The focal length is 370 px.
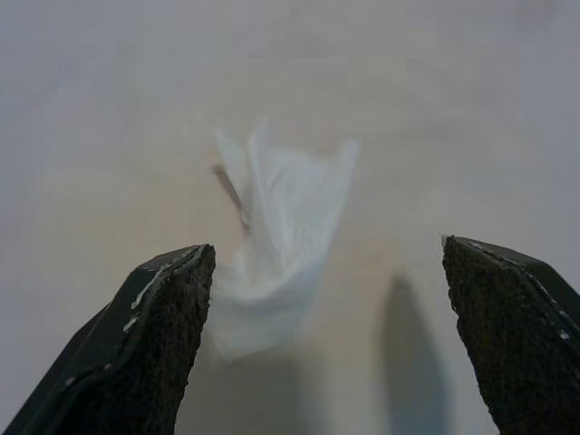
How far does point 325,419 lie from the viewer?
0.11 meters

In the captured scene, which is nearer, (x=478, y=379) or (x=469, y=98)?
(x=478, y=379)

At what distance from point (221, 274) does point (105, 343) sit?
6.2 centimetres

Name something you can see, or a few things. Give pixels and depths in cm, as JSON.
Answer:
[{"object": "crumpled white tissue", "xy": [276, 236], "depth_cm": 12.2}]

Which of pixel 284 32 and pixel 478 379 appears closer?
pixel 478 379

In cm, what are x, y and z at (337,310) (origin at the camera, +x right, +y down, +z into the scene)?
(1.4, 2.8, 11.5)

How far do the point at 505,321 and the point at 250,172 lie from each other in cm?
9.3

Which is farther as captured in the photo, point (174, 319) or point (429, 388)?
point (429, 388)

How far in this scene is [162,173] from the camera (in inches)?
5.72

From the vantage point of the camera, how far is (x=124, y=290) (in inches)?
2.79

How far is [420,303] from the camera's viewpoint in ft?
0.38

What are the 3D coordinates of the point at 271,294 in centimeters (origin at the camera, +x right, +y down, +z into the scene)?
(-0.7, 2.3, 11.5)

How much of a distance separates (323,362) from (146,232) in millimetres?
78

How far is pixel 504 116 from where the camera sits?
0.452 feet

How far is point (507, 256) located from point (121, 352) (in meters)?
0.08

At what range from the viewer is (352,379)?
0.11 meters

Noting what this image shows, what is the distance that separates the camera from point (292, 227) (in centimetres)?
12.4

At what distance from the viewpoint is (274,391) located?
10.8cm
